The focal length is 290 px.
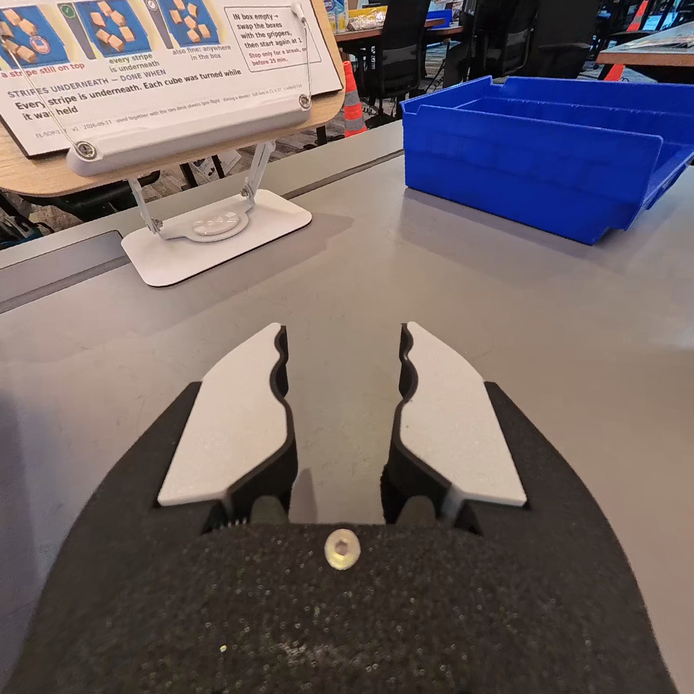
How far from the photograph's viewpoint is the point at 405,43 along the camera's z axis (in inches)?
90.46

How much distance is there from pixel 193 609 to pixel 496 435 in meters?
0.070

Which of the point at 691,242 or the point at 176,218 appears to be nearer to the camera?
the point at 691,242

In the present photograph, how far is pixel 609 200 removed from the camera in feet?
0.908

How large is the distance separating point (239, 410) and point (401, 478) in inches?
1.86

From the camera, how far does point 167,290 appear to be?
319 mm

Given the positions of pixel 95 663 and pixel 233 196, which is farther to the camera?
pixel 233 196

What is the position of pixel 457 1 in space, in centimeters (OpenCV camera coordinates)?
(108.3, -338.0, 284.7)

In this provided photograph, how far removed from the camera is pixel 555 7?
1.497m

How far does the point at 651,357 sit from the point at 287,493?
10.94 inches

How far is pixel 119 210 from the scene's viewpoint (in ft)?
5.385

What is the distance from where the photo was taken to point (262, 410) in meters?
0.081

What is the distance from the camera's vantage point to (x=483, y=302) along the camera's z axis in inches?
10.63

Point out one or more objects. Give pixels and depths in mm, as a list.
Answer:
- instruction sheet (180,86): 241 mm
- blue bin (533,165): 306 mm
- grey table (375,270): 315 mm

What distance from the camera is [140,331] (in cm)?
27.8

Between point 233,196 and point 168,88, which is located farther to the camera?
point 233,196

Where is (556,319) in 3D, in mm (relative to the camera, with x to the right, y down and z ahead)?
(180, -23, 250)

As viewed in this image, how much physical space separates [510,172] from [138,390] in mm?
430
